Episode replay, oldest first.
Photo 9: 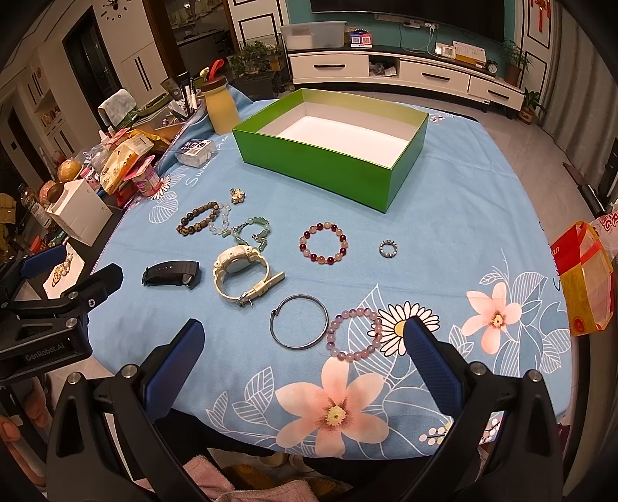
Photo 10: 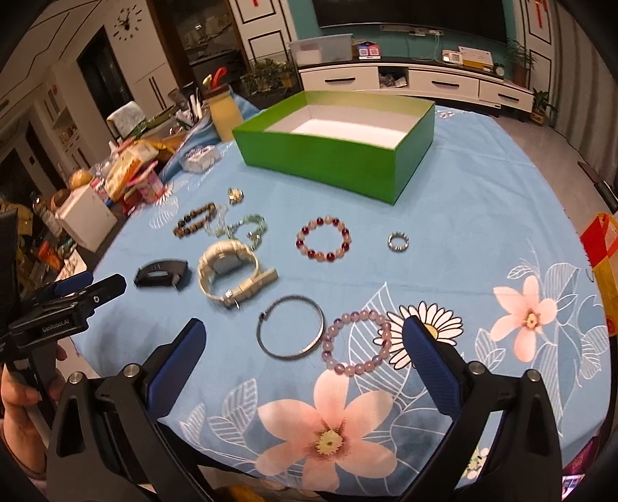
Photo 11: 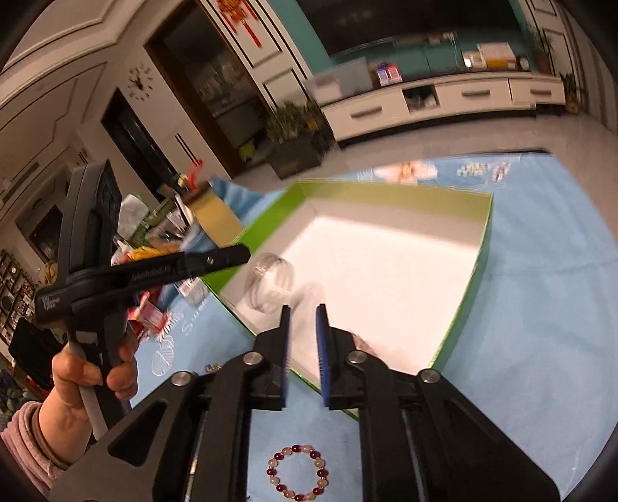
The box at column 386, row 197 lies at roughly 26.1 cm from the camera.
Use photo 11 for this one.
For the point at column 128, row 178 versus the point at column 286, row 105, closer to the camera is the point at column 286, row 105.
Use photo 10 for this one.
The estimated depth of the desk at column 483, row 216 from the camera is 22.2 cm.
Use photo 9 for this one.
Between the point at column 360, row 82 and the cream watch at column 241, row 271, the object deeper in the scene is the point at column 360, row 82.
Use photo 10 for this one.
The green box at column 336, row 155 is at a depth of 25.9 cm.
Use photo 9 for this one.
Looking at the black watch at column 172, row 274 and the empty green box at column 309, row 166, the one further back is the empty green box.
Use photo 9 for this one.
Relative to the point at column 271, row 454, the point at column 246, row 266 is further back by 10.4 cm.
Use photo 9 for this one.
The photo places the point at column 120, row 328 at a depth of 25.2 cm.
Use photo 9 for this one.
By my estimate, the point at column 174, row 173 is 43.2 cm from the camera.
